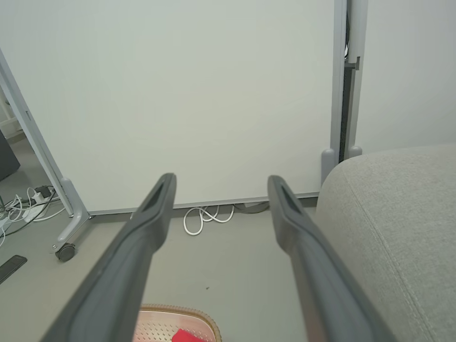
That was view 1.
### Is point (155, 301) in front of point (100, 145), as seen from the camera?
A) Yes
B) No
A) Yes

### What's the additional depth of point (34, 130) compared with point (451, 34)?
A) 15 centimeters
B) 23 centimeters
B) 23 centimeters

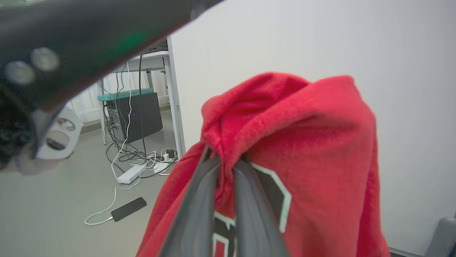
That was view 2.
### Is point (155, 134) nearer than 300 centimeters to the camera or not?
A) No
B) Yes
B) Yes

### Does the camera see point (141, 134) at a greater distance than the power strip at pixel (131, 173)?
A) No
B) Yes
B) Yes

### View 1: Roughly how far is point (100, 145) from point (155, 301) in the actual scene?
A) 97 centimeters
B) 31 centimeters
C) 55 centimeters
C) 55 centimeters

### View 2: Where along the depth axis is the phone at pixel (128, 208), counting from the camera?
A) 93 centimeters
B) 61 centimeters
A) 93 centimeters

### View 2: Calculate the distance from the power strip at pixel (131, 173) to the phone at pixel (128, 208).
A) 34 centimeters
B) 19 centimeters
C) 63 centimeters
A) 34 centimeters

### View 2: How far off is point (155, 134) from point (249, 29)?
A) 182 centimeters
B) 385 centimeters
A) 182 centimeters

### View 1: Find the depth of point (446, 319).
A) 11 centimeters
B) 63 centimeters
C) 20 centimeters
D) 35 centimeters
C) 20 centimeters

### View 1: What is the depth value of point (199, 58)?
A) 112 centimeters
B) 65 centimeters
B) 65 centimeters

